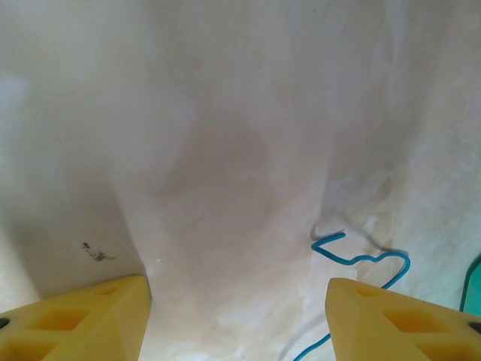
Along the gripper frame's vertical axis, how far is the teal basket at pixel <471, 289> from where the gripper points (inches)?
The up/down move of the end effector in its own frame that lines it up with the teal basket at pixel <471, 289> is 3.0 in down.
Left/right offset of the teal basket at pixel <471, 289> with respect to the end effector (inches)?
6.1 in to the right to line up with the teal basket at pixel <471, 289>.
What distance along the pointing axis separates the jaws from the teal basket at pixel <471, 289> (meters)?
Around 0.074 m forward.
